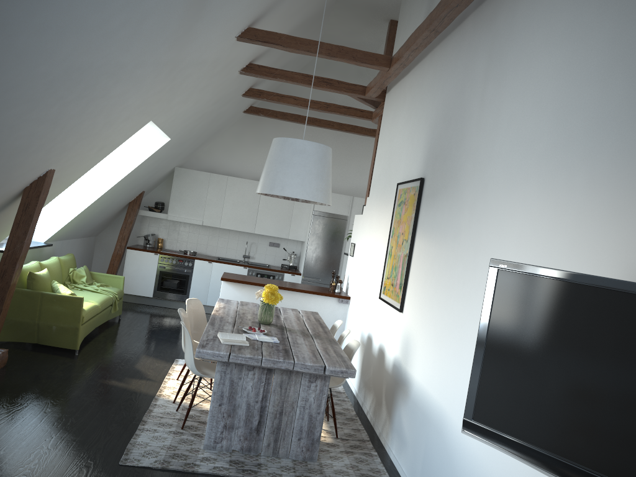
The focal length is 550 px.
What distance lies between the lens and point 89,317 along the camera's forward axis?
20.0 feet

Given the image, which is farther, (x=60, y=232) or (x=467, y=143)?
(x=60, y=232)

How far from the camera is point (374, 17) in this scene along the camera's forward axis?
7.71 metres

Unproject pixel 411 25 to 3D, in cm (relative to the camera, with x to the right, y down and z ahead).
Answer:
(105, -241, 621)

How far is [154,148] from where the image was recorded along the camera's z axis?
737 centimetres

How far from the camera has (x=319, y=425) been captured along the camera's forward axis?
13.4 ft

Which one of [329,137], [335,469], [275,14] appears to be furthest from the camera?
[329,137]

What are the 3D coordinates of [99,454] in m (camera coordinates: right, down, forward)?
(-1.46, 1.44, 3.68)

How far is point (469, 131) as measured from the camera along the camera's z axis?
12.7ft

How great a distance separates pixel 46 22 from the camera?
296cm

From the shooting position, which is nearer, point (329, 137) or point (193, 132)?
point (193, 132)

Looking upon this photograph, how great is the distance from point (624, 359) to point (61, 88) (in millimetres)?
3679

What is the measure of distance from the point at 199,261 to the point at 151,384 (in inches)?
161

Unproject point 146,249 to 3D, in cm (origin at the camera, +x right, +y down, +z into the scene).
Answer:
(-283, 19, 909)

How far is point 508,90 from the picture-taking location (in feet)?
11.0

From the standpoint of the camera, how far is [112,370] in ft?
18.0

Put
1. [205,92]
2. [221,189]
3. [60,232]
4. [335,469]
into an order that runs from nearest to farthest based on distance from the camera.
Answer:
[335,469] → [205,92] → [60,232] → [221,189]

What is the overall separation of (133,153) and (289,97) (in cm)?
243

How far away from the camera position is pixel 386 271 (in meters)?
5.44

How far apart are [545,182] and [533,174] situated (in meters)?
0.15

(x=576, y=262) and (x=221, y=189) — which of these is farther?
(x=221, y=189)

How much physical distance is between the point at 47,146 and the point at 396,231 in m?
3.14

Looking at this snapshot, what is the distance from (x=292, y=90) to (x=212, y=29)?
5195 mm
